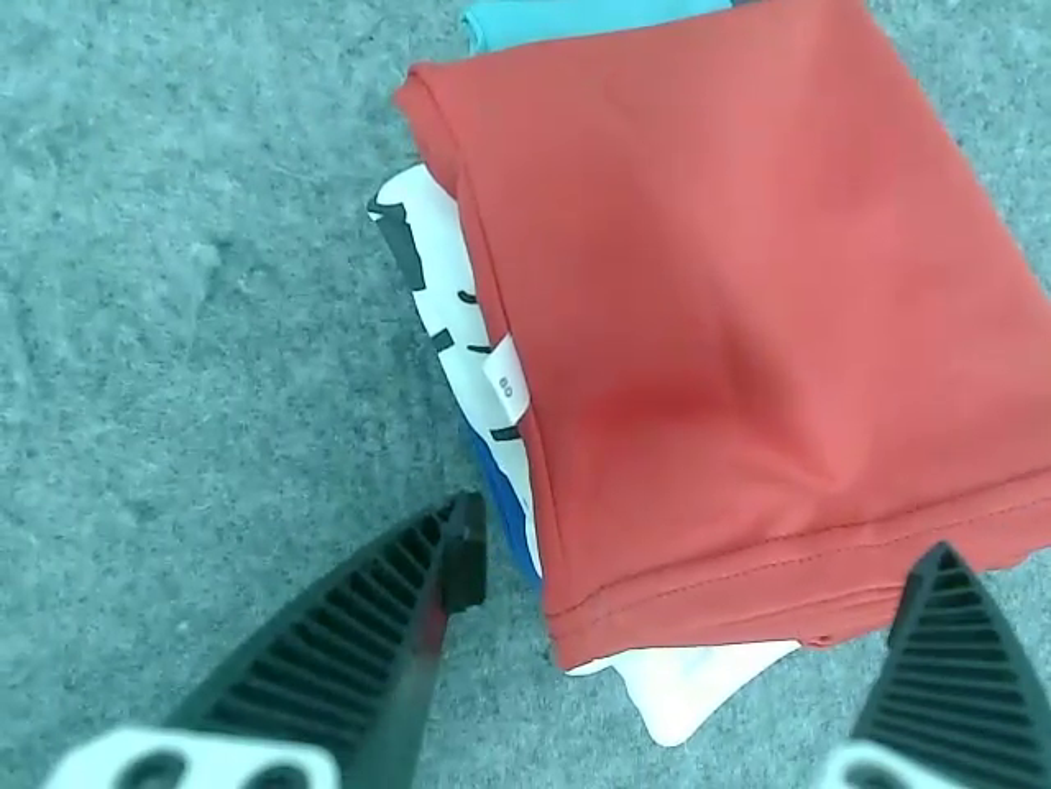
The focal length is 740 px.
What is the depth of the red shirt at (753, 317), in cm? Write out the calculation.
Physical size ≈ 13.3 cm
Edge pixels: (529, 381), (1012, 244)
Size in pixels = √((1012 − 529)² + (381 − 244)²) = 502 px
Distance from the camera = focal length × physical size / size in pixels = 740 × 13.3 / 502 = 19.6 cm
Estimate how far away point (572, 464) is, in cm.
17.6
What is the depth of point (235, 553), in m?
0.225
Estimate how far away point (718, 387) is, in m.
0.182
